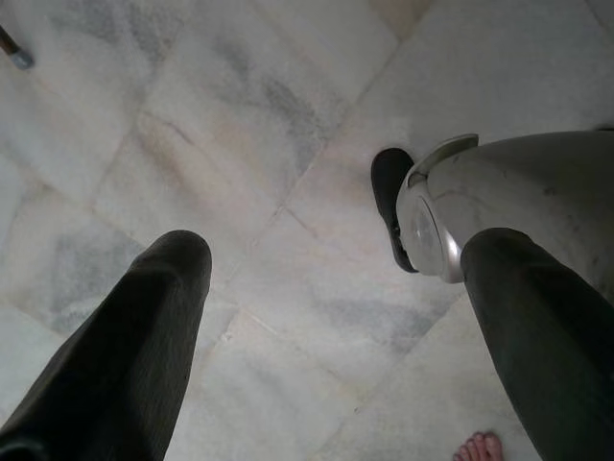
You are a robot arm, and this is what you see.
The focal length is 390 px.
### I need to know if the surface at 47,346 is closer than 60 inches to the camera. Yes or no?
yes

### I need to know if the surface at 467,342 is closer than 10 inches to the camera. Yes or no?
no

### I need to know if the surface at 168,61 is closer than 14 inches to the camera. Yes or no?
no

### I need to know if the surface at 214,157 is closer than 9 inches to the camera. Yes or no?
no

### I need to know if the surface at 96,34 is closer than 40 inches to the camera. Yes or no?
yes

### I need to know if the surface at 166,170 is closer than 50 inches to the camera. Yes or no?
yes

